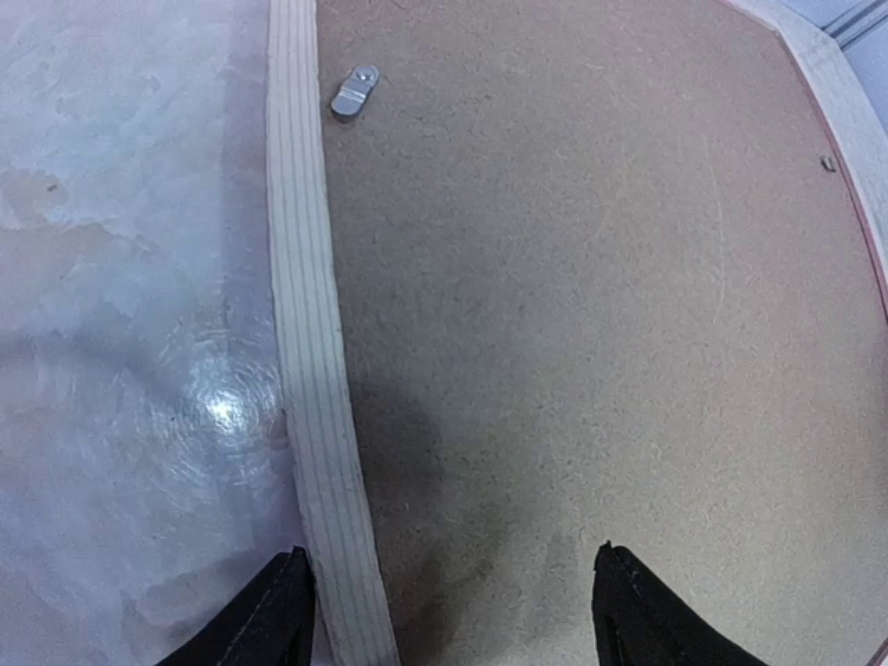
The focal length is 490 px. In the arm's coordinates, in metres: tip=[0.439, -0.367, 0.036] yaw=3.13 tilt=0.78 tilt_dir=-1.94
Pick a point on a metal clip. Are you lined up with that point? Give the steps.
Metal clip: pixel (350, 100)
Going straight down, the gripper lands at: (430, 563)
Gap right in the image: about -0.024 m
Gap up in the image: about 0.123 m
Image right, in the arm's axes = (cos(yaw), sin(yaw)) = (cos(3.13), sin(3.13)) = (-1.000, 0.012)
Image up, in the arm's axes = (-sin(yaw), cos(yaw)) = (-0.012, -1.000)
Move = gap right * image right + gap up * image up = -0.024 * (-1.000, 0.012) + 0.123 * (-0.012, -1.000) = (0.023, -0.123) m
Goal = tip + move = (0.439, -0.367) + (0.023, -0.123) = (0.462, -0.490) m
Length of the move = sqrt(0.023^2 + (-0.123)^2) = 0.125 m
Lined up (within 0.02 m)? 0.125 >= 0.02, so no
